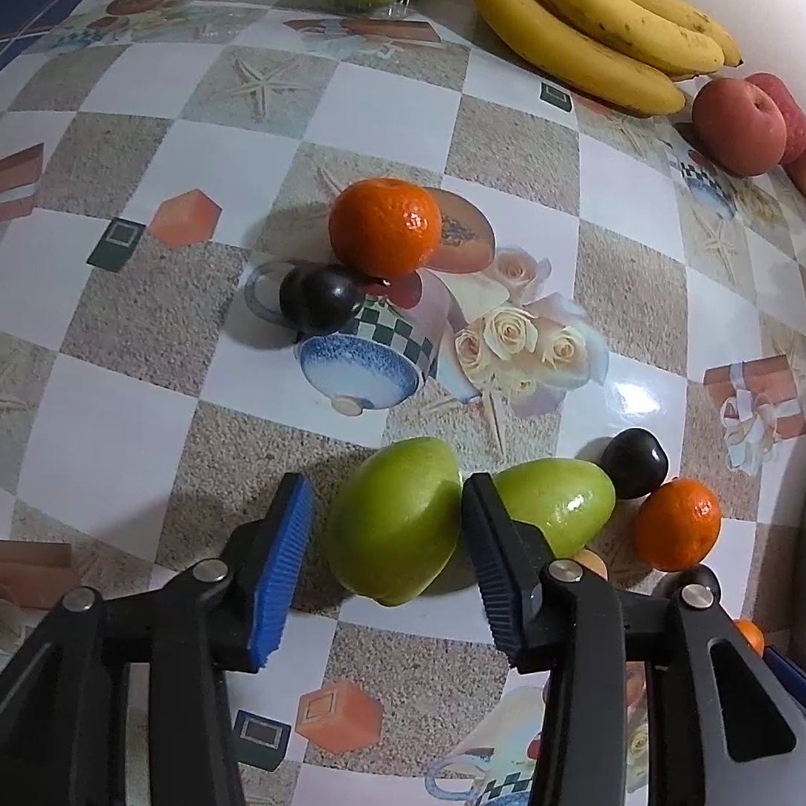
The real-world width of the orange at x=384, y=223 is close to 3.8 centimeters.
The camera is separated from the orange at x=384, y=223 by 14.4 centimeters.
The green fruit at x=393, y=527 sits 10.8 centimeters from the camera.
